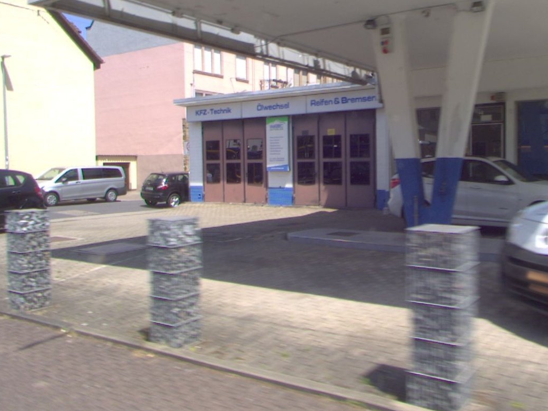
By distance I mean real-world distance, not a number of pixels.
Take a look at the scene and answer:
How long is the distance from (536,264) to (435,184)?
22.3ft

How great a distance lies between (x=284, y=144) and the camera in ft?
61.5

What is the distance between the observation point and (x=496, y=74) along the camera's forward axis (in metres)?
12.5

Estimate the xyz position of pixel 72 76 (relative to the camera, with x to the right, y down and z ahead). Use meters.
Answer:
(-11.24, -7.09, 31.20)

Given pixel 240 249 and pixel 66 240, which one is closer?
pixel 240 249

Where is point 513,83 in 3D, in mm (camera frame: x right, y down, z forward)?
(6050, -2955, 12205)

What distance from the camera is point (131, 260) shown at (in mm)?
8626

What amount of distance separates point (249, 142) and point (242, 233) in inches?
527

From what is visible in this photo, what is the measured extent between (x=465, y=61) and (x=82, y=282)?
648 centimetres

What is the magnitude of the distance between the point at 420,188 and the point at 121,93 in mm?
36880

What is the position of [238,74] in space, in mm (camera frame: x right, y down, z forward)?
(-2708, -9918, 41175)

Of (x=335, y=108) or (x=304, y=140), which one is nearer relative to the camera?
(x=335, y=108)

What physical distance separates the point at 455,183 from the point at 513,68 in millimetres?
5666

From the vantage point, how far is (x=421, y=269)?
7.18 meters

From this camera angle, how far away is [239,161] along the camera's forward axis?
803 inches

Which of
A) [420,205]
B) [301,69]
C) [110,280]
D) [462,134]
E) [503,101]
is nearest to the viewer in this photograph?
[110,280]

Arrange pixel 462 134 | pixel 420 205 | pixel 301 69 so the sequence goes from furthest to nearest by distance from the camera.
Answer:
pixel 301 69 > pixel 420 205 > pixel 462 134

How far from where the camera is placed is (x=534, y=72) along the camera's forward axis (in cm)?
1187

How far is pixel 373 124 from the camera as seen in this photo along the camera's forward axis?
16.5 metres

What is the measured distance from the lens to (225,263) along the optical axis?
797cm

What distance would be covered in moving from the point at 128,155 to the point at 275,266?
34844mm

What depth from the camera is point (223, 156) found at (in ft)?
68.8

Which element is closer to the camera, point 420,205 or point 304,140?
point 420,205
